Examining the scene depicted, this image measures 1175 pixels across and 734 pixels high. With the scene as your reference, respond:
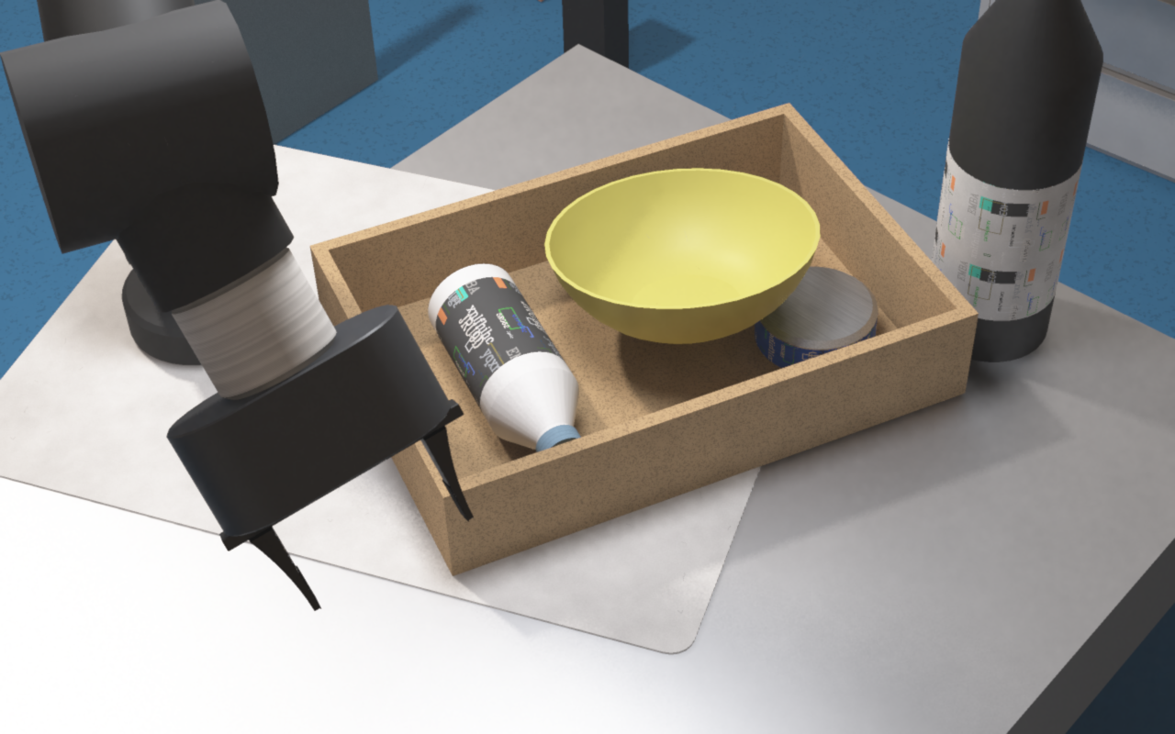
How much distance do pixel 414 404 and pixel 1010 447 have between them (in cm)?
58.9

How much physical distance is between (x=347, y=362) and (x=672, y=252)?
0.610 metres

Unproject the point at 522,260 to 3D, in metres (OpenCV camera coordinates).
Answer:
(-0.048, -0.079, 1.373)

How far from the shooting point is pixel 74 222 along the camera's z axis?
28.57 inches

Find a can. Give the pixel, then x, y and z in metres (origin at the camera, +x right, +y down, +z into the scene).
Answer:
(818, 318), at (0.160, -0.033, 1.280)

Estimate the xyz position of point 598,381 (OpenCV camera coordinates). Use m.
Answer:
(0.008, 0.010, 1.291)

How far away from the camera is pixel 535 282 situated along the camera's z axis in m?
1.367

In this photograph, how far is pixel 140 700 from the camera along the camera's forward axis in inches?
43.80

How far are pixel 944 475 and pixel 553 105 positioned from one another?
0.495 meters

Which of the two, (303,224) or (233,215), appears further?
(303,224)

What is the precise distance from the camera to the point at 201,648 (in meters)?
1.139

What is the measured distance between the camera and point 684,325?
120.7cm

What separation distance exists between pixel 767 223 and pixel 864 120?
156.0 cm

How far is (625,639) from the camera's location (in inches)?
44.65

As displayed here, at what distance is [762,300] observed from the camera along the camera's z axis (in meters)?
1.210

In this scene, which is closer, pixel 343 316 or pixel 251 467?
pixel 251 467

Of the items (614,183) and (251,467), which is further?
(614,183)

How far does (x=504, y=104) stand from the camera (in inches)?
60.38
